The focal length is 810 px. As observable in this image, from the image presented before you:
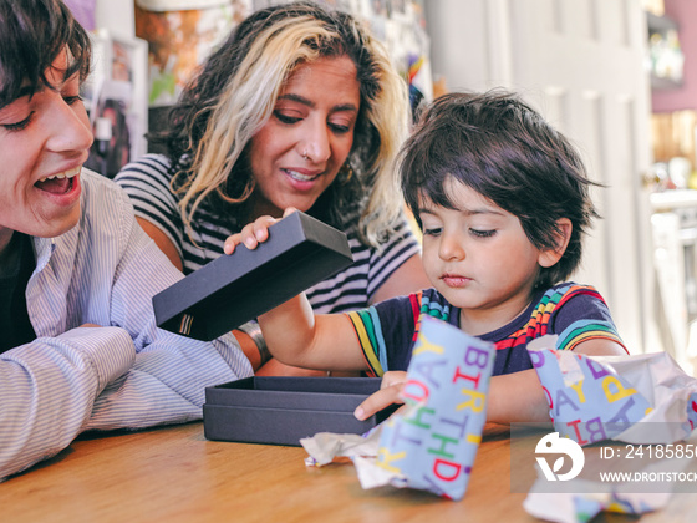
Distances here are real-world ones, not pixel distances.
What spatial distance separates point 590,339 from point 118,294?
1.95ft

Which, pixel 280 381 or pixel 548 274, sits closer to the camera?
pixel 280 381

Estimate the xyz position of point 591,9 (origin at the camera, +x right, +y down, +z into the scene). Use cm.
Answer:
(93, -96, 311)

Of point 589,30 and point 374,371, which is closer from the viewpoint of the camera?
point 374,371

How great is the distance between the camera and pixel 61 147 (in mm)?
867

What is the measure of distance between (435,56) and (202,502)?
2.39 m

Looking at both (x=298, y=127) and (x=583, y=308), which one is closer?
(x=583, y=308)

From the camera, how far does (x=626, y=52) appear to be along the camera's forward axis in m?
3.31

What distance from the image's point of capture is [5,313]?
1019 mm

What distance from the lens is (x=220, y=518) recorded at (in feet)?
2.00

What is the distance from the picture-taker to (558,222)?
1.14 metres

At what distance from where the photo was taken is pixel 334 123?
1.43 m

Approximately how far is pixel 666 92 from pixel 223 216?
16.4 feet

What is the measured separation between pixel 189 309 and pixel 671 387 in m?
0.50

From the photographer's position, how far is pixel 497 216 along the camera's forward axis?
1.10 m

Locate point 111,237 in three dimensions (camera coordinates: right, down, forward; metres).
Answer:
(-0.32, -0.03, 1.09)

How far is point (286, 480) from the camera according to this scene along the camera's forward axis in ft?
2.34

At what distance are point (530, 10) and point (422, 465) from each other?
2396 mm

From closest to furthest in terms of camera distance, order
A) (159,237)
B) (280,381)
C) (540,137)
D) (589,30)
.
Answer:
1. (280,381)
2. (540,137)
3. (159,237)
4. (589,30)

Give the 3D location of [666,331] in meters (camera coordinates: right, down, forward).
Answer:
(1.40, 0.31, 3.66)

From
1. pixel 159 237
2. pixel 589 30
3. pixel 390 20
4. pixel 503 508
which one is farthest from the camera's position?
pixel 589 30

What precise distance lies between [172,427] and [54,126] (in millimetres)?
375

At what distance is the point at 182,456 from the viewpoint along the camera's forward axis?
0.81 meters
